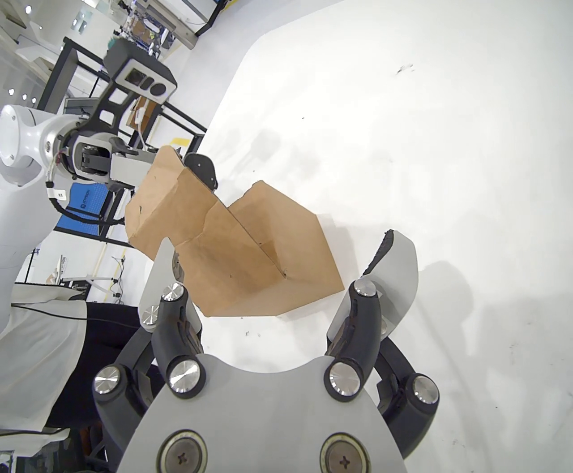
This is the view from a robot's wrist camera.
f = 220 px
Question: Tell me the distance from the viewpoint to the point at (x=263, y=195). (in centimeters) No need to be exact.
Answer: about 15 centimeters

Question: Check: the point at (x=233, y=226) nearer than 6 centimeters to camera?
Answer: no

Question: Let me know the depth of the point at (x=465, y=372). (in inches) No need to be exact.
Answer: about 4 inches

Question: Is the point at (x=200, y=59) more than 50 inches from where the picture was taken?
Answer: yes

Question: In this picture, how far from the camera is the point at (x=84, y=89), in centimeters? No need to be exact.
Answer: about 320 centimeters

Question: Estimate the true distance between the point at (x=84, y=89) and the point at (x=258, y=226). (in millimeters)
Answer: about 4800 millimeters

